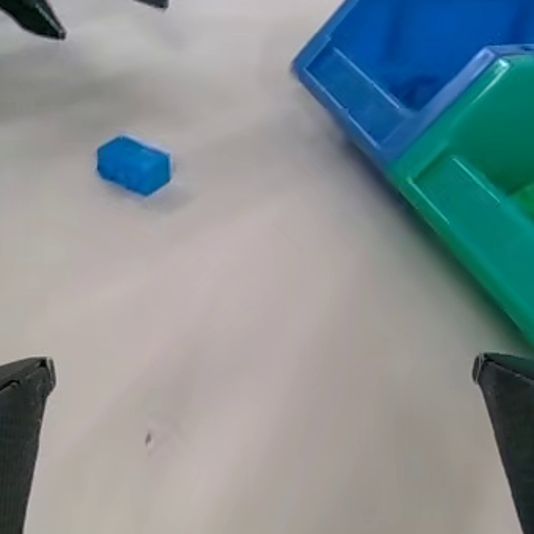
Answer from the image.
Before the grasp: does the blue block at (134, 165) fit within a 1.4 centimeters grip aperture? no
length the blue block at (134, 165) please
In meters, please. My estimate is 0.036 meters.
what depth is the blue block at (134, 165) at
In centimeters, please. 29.1 centimeters from the camera.
